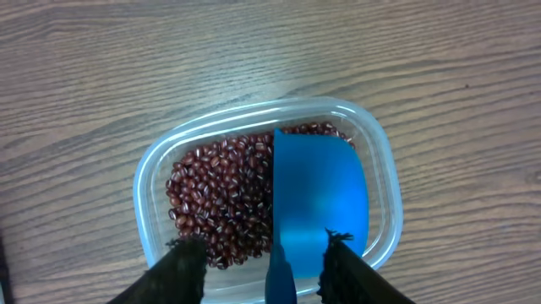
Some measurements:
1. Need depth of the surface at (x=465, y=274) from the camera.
About 0.249 m.
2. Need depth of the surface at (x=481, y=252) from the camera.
About 0.249 m.
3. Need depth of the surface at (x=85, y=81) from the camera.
About 0.230 m.
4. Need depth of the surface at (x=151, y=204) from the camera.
About 0.167 m.
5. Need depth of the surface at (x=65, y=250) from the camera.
About 0.231 m.
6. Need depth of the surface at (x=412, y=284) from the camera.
About 0.246 m.
